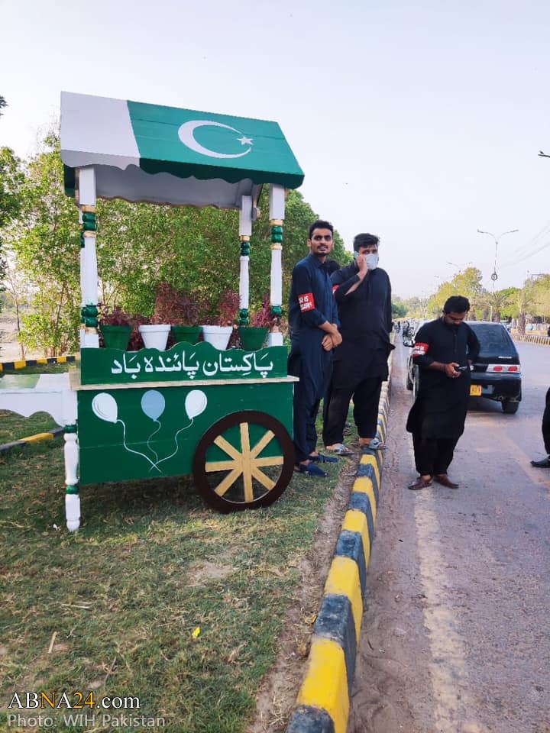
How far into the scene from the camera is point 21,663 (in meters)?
1.92

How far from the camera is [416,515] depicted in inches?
154

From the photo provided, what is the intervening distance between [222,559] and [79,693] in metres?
1.05

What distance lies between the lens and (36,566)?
260cm

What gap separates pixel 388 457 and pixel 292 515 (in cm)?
249

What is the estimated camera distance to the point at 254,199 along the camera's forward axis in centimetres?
458

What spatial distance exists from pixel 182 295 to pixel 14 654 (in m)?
2.57

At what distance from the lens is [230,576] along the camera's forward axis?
2.56 metres

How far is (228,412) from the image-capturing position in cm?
338

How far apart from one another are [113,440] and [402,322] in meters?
58.4

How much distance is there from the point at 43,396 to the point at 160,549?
110 cm

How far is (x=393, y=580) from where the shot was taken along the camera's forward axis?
2.96 metres

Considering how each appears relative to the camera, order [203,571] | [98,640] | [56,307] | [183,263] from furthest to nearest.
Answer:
[56,307] > [183,263] > [203,571] > [98,640]

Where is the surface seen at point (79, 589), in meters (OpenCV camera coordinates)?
(-0.92, 1.05, 2.41)

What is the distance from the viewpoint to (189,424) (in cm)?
328

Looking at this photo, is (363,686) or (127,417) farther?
(127,417)

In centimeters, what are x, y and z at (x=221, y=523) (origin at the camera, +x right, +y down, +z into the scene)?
(-33, 98, 321)

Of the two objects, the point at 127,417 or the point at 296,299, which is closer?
the point at 127,417

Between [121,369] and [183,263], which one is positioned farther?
[183,263]

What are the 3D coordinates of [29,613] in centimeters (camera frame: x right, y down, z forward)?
(-107, 107, 222)

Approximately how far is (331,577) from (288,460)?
1.11 metres

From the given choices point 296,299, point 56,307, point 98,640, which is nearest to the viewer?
point 98,640

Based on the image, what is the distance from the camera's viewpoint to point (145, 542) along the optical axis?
2.91 metres
